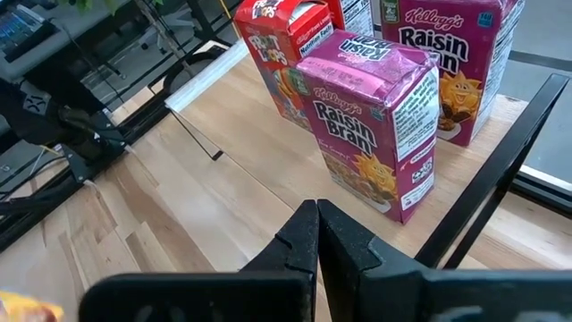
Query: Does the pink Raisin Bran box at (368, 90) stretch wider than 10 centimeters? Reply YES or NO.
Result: NO.
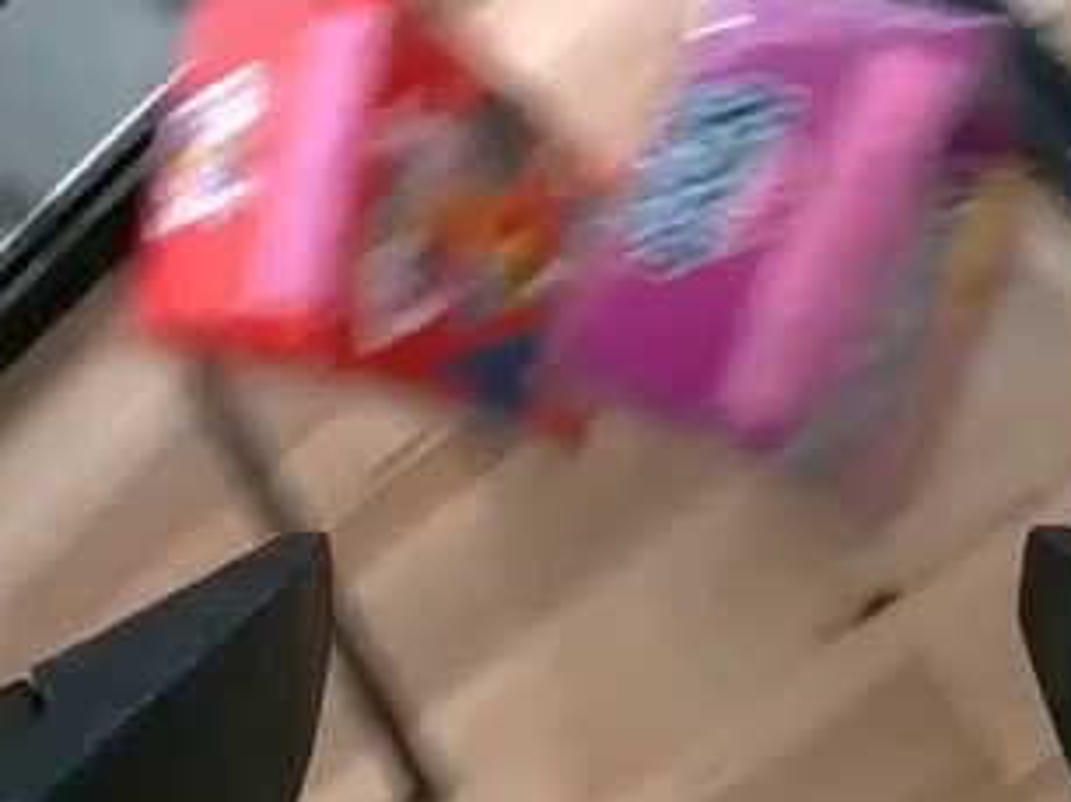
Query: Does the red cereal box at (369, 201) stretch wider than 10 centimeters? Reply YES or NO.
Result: NO.
